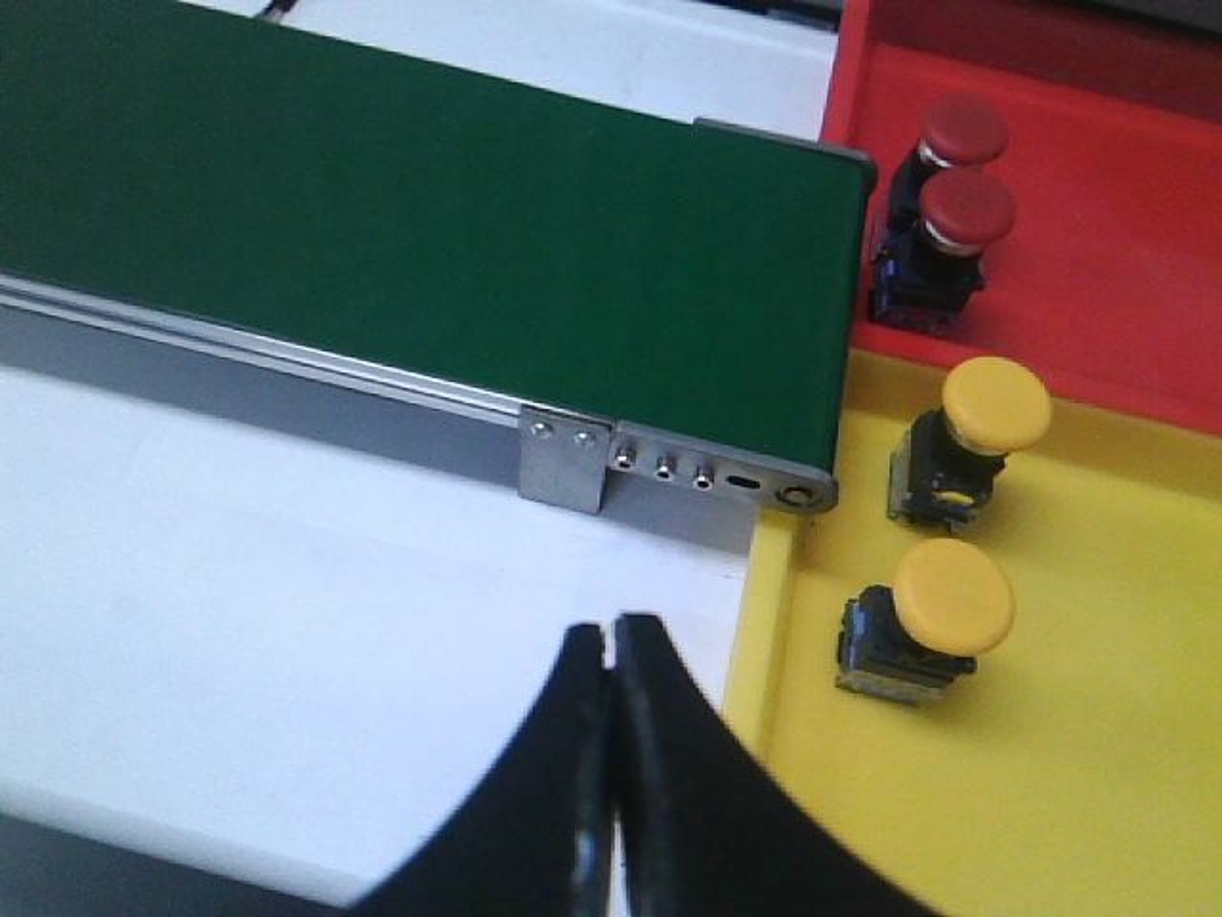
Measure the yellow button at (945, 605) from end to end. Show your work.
Real size ~ 3.6 cm
Opposite edges: (914, 637), (991, 560)
Size in pixels = sqrt((991 - 914)**2 + (637 - 560)**2) = 109 px
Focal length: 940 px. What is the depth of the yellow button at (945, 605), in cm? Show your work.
Depth = focal length * real size / size in pixels = 940 * 3.6 / 109 = 31.0 cm
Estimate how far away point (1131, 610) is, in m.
0.37
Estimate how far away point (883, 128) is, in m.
0.50
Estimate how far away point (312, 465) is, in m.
0.38
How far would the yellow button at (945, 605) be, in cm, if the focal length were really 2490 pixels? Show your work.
Depth = focal length * real size / size in pixels = 2490 * 3.6 / 109 = 82.2 cm
